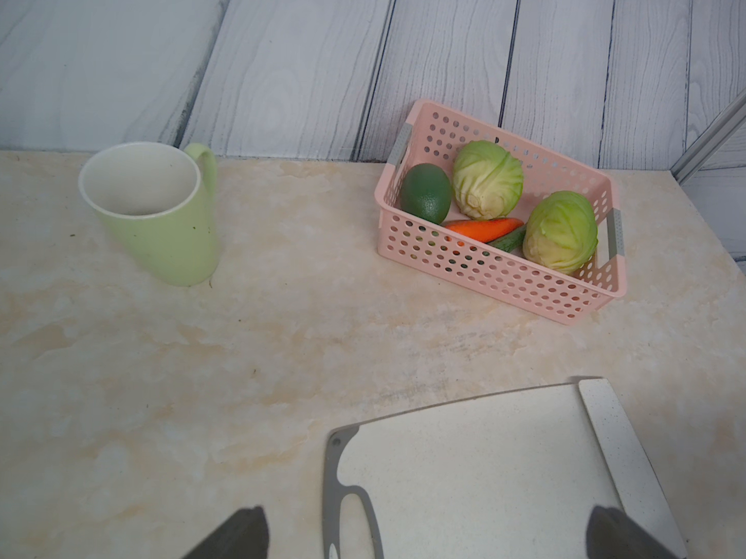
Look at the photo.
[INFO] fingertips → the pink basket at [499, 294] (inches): 13.5
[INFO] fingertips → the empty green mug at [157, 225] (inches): 11.3
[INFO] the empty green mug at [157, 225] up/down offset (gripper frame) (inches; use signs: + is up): 1.1
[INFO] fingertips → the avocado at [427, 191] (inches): 14.1
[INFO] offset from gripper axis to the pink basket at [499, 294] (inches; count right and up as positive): [4.0, -3.0]
